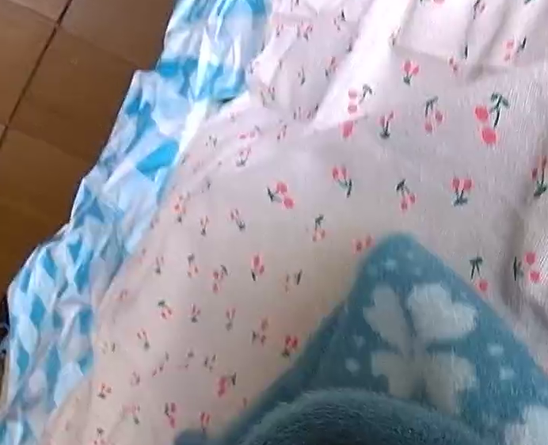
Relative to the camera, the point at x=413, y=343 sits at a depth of 18.2 cm.
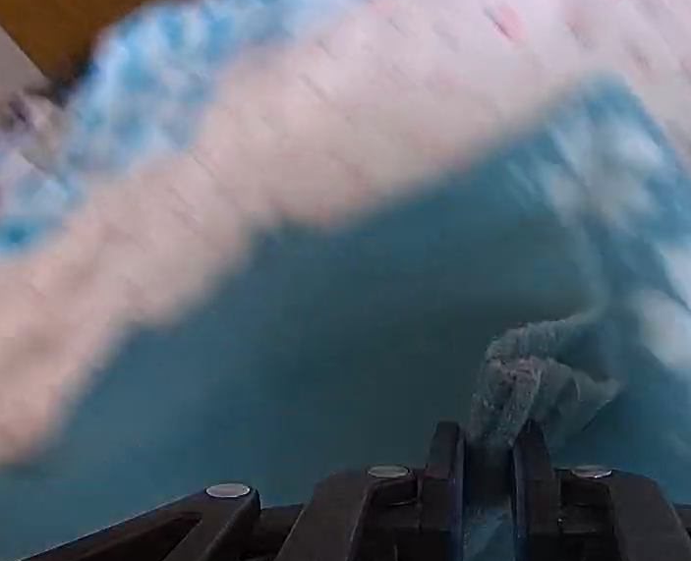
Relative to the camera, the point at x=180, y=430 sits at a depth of 29.3 cm.
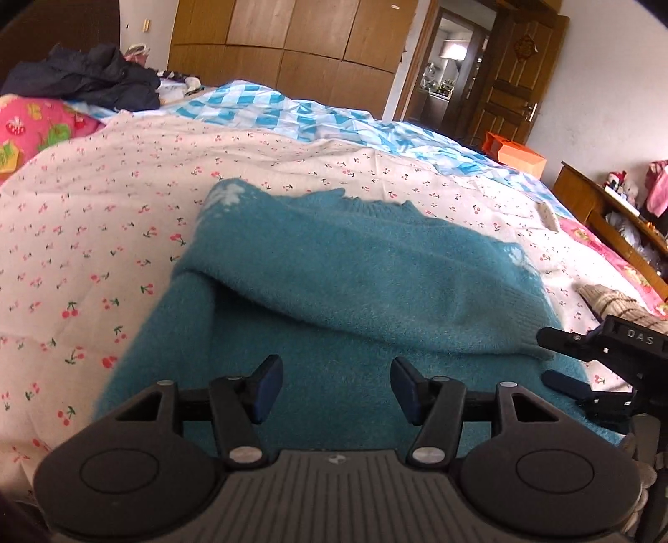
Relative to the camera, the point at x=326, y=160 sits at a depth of 46.5 cm.
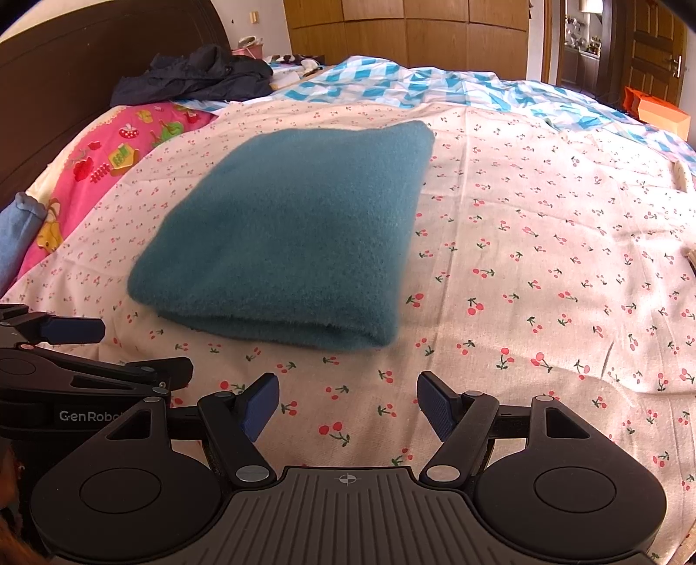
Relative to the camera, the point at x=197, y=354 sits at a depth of 21.6 cm.
